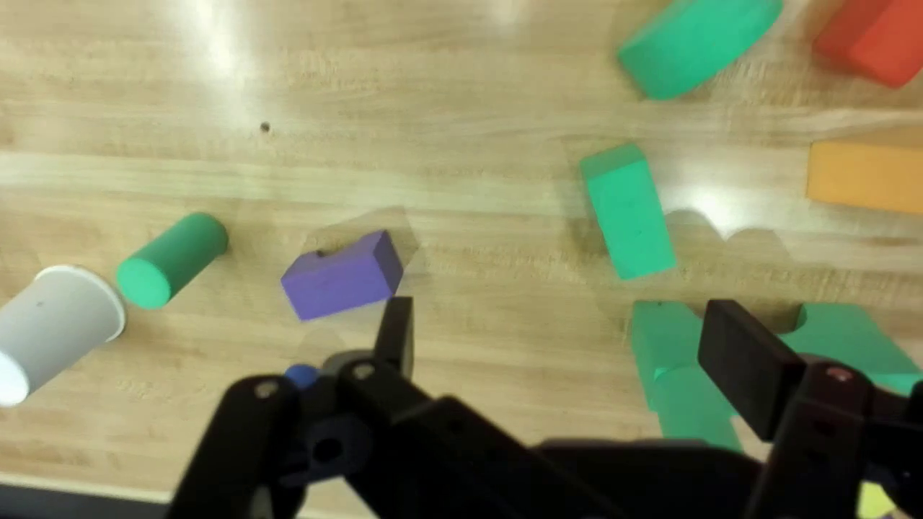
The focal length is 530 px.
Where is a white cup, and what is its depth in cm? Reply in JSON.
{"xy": [62, 316], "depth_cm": 40.5}
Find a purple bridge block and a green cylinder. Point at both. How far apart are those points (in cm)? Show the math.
Purple bridge block: at (337, 282), depth ~ 36.5 cm
Green cylinder: at (161, 267), depth ~ 34.1 cm
Difference in the image plane ~ 10.8 cm
Depth difference = 36.5 - 34.1 = 2.4 cm
Straight-line distance = sqrt(difference in the image plane**2 + depth difference**2) = sqrt(10.8**2 + 2.4**2) = 11.1 cm
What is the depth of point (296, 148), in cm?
36.5
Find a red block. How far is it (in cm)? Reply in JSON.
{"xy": [869, 40], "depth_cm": 26.1}
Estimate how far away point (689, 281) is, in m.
0.380
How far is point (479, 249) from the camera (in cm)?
38.6
